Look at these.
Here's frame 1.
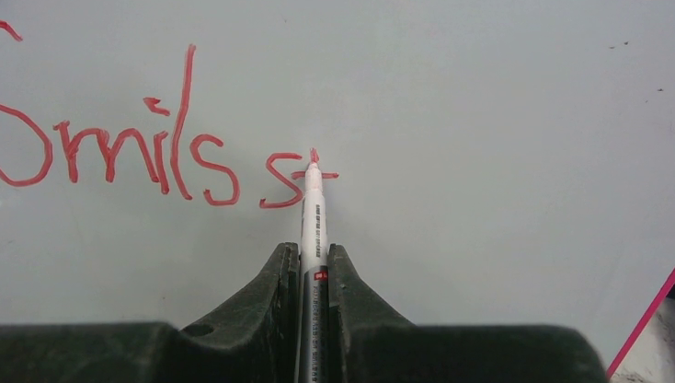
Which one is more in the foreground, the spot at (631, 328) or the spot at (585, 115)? Checking the spot at (631, 328) against the spot at (585, 115), the one with less depth is the spot at (585, 115).
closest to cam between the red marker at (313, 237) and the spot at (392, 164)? Between the red marker at (313, 237) and the spot at (392, 164), the one that comes first in depth is the red marker at (313, 237).
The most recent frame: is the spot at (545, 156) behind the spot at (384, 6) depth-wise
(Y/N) Y
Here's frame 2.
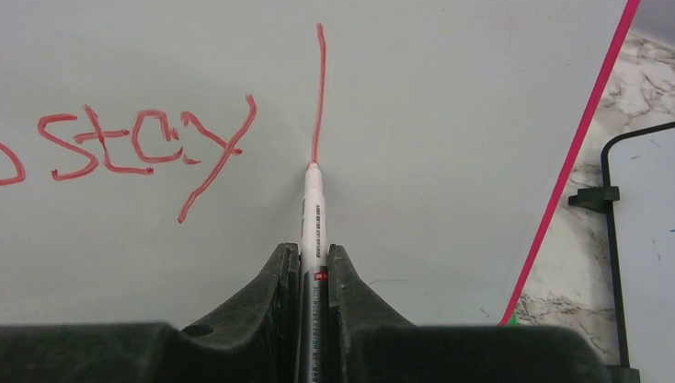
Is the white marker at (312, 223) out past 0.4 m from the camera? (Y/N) N
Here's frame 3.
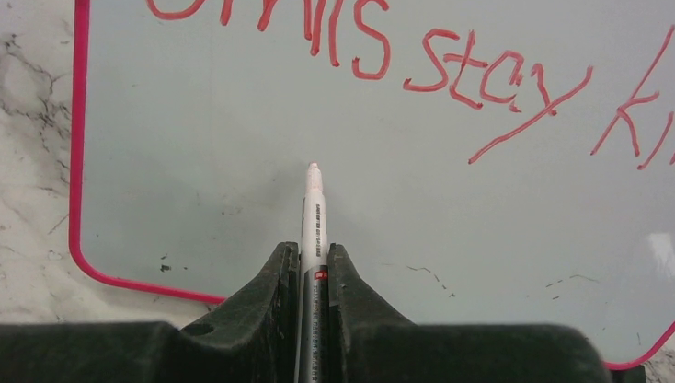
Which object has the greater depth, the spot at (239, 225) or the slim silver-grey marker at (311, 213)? Between the spot at (239, 225) and the slim silver-grey marker at (311, 213), the more distant from the lens is the spot at (239, 225).
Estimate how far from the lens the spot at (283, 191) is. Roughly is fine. The depth of the spot at (283, 191) is 0.22 m.
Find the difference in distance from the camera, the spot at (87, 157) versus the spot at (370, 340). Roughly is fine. Relative to the spot at (370, 340), the spot at (87, 157) is further back by 0.16 m.
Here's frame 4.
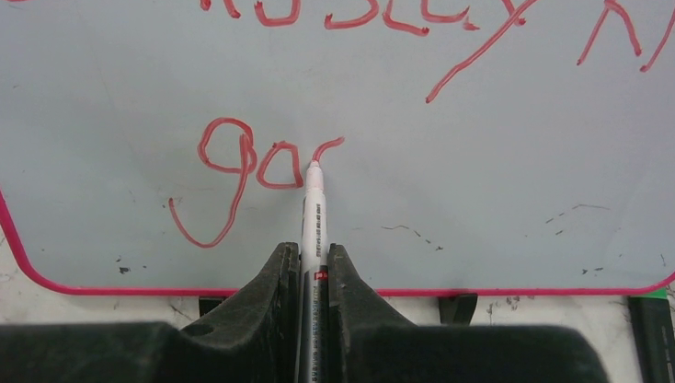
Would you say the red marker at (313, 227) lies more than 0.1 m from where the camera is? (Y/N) Y
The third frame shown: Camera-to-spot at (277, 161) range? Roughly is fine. The spot at (277, 161) is at a depth of 0.21 m.
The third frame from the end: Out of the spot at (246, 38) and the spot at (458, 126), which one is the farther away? Of the spot at (246, 38) and the spot at (458, 126), the more remote from the camera is the spot at (458, 126).
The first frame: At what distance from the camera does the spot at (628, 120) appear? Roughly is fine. The spot at (628, 120) is at a depth of 0.21 m.
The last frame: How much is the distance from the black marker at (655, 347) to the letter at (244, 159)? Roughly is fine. In the real scene, the black marker at (655, 347) and the letter at (244, 159) are separated by 0.31 m, point to point.
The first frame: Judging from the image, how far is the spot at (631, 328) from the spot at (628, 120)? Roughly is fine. The Euclidean distance from the spot at (631, 328) to the spot at (628, 120) measures 0.16 m.
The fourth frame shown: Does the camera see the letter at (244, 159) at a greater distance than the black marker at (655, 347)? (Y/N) N
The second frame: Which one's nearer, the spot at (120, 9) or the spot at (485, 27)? Between the spot at (120, 9) and the spot at (485, 27), the one closer to the camera is the spot at (120, 9).
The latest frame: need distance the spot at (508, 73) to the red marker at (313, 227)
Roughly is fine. In the real scene, the spot at (508, 73) and the red marker at (313, 227) are separated by 0.11 m, point to point.
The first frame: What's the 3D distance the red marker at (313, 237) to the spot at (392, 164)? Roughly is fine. Between the red marker at (313, 237) and the spot at (392, 164), the distance is 0.08 m.
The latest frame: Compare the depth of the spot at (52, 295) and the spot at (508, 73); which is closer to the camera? Out of the spot at (52, 295) and the spot at (508, 73), closest to the camera is the spot at (508, 73).
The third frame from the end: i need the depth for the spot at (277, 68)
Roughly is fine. Seen from the camera, the spot at (277, 68) lies at a depth of 0.17 m.
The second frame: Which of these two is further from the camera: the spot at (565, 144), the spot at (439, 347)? Between the spot at (565, 144) and the spot at (439, 347), the one lying at greater depth is the spot at (565, 144).
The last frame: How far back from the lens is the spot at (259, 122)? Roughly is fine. Along the camera's viewing axis, the spot at (259, 122) is 0.18 m out.
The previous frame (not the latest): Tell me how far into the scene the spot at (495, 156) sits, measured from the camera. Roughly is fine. Seen from the camera, the spot at (495, 156) lies at a depth of 0.22 m.
